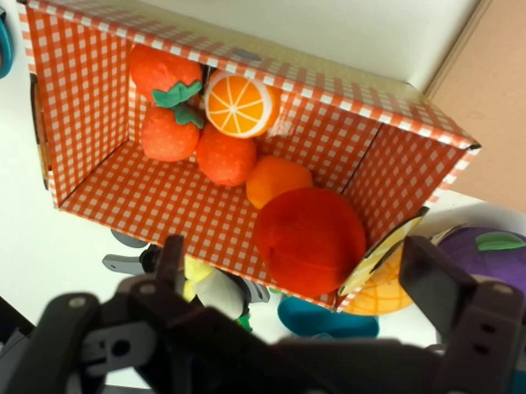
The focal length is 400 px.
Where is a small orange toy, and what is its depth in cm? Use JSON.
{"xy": [280, 178], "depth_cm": 33.2}
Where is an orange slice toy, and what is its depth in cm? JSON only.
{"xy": [239, 104], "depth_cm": 29.2}
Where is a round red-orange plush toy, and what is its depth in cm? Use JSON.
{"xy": [310, 240], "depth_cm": 27.0}
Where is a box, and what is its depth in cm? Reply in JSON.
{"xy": [80, 104], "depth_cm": 31.4}
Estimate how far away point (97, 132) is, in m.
0.353
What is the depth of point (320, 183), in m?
0.359
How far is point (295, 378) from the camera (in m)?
0.075
